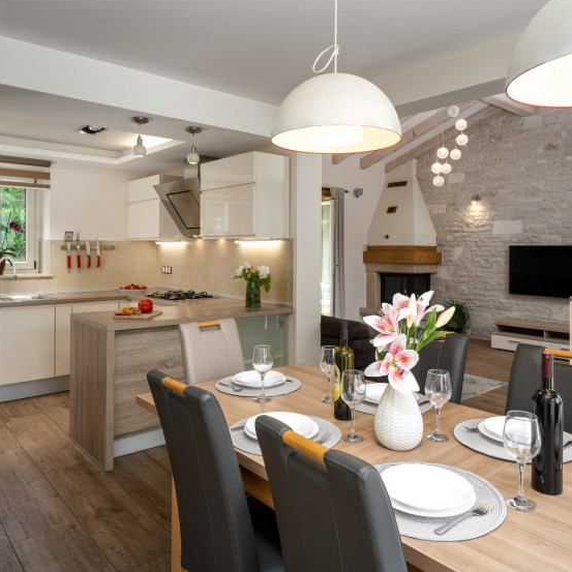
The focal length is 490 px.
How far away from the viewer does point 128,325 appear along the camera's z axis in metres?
3.02

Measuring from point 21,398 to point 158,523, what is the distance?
259cm

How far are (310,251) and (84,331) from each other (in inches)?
69.2

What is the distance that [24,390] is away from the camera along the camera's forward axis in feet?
14.3

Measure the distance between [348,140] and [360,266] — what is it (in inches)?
256

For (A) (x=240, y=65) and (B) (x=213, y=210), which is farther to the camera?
(B) (x=213, y=210)

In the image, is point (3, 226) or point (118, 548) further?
point (3, 226)

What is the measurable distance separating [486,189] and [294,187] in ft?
15.0

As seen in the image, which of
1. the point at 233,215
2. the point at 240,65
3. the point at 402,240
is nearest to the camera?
the point at 240,65

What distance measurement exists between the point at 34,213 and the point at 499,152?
242 inches

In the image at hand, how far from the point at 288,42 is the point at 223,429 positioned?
86.0 inches

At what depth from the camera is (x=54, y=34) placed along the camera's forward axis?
2.55 m

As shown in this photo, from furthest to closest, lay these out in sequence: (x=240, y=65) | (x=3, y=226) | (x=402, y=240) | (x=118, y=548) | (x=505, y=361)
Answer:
(x=402, y=240), (x=505, y=361), (x=3, y=226), (x=240, y=65), (x=118, y=548)

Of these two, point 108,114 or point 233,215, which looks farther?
point 233,215

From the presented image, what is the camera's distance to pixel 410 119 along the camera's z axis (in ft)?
22.4

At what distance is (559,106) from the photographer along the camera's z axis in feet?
4.30

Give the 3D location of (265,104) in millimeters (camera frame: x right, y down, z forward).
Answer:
(-156, -1370, 3708)

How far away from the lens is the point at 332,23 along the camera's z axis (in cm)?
245

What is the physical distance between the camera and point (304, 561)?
3.46 feet

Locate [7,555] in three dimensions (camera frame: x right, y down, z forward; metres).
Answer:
(-1.19, 1.16, 2.15)

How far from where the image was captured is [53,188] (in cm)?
510

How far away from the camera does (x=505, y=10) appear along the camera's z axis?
2288 mm

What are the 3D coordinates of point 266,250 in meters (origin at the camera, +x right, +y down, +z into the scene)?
(-0.17, -0.30, 4.20)
